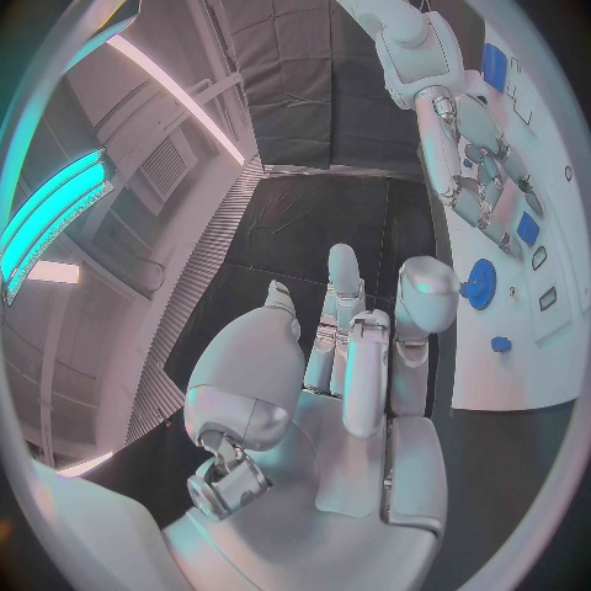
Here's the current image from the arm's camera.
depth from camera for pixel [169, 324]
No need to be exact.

Its depth is about 1.1 meters.

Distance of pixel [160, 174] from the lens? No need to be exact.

1.3 meters or so.

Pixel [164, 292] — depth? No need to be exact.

Approximately 1.3 meters.

